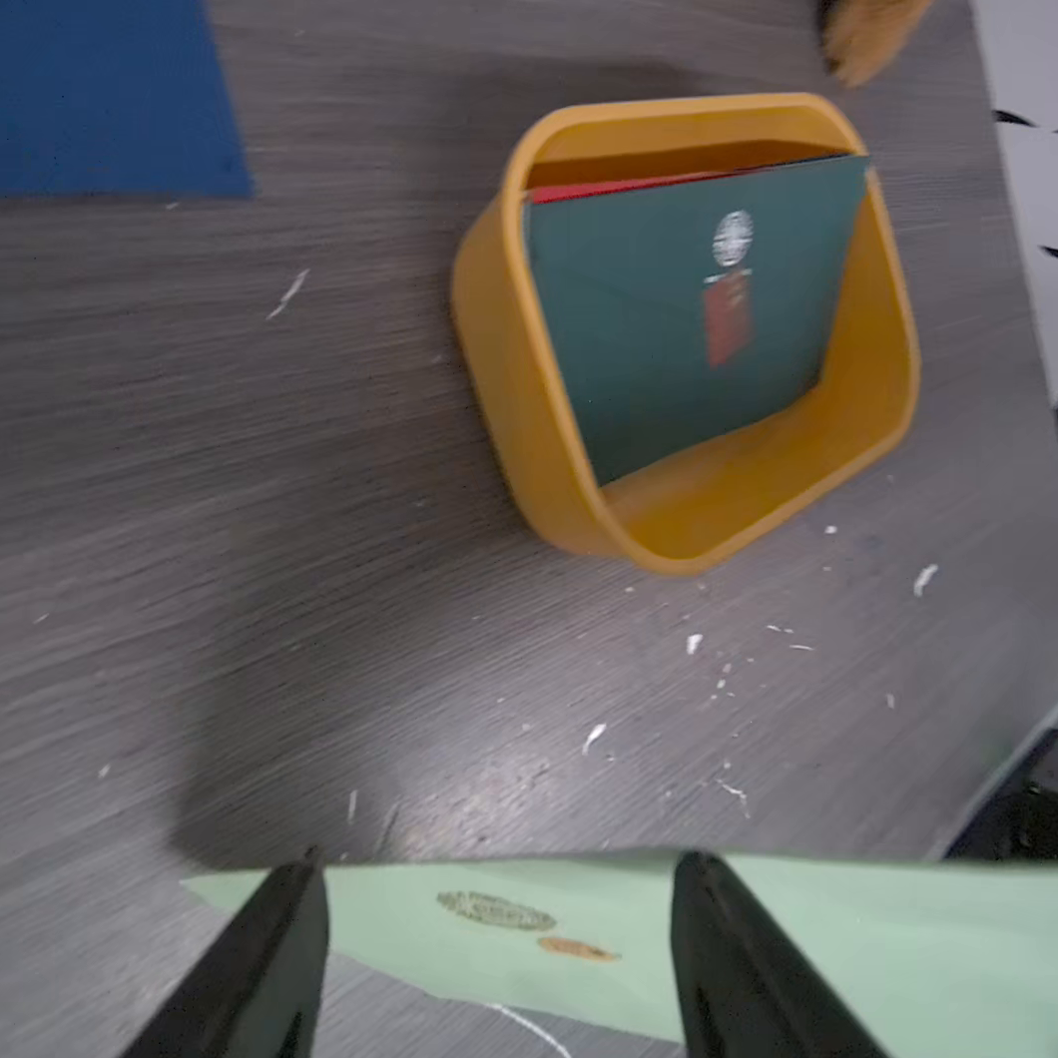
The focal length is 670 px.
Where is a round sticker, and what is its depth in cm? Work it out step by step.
Pixel: (480, 906)
Edge pixels: (437, 898), (554, 925)
Apparent size = √((554 − 437)² + (925 − 898)²) = 120 px
True size ≈ 2.5 cm
Depth = focal length × true size ÷ apparent size = 670 × 2.5 ÷ 120 = 14.0 cm
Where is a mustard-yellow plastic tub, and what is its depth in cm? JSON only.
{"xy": [706, 482], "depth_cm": 33.0}
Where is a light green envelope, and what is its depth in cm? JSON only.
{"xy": [1019, 964], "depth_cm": 10.7}
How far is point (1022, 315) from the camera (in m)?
0.579
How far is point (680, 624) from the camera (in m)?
0.331
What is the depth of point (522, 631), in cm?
28.2
